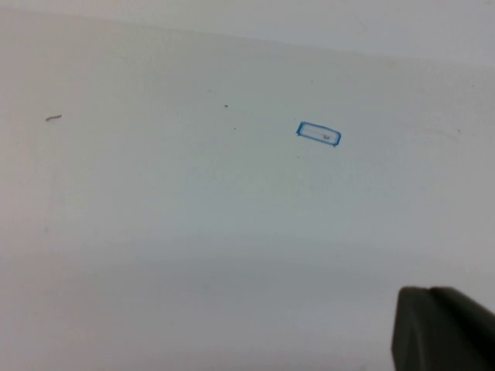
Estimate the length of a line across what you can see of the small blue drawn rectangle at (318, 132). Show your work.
Real size ≈ 3.9 cm
Edge pixels: (298, 127), (340, 139)
Size in pixels = √((340 - 298)² + (139 - 127)²) = 44 px
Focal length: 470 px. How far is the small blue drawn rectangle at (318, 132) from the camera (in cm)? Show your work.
Distance from the camera = focal length × real size / size in pixels = 470 × 3.9 / 44 = 41.7 cm
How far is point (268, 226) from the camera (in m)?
0.33
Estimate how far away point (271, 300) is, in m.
0.28
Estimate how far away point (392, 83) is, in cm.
50.6
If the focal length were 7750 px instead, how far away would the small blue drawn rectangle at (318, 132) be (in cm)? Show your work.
Distance from the camera = focal length × real size / size in pixels = 7750 × 3.9 / 44 = 686.9 cm
